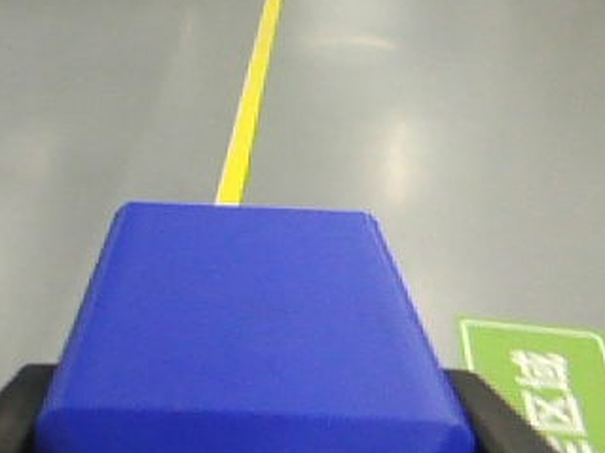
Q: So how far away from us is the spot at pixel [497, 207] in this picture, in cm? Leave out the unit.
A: 224.0
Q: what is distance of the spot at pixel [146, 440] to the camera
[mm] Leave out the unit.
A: 108
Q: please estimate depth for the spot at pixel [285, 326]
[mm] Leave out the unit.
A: 126
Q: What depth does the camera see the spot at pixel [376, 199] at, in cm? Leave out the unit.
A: 221.7
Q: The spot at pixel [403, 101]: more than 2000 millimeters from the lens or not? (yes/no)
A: Yes.
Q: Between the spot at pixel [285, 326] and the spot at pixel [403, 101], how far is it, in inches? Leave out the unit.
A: 104.0
